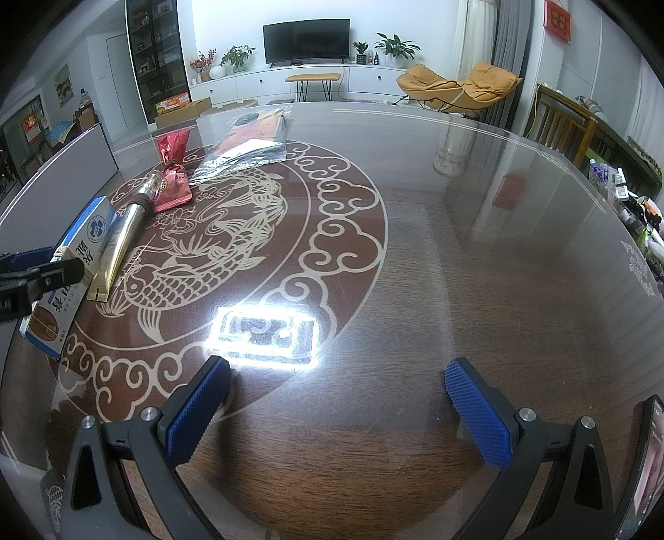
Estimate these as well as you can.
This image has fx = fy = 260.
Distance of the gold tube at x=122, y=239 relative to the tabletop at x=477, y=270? Around 29.4 cm.
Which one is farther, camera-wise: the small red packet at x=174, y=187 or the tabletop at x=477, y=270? The small red packet.
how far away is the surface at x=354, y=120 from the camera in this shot Around 33.8 cm.
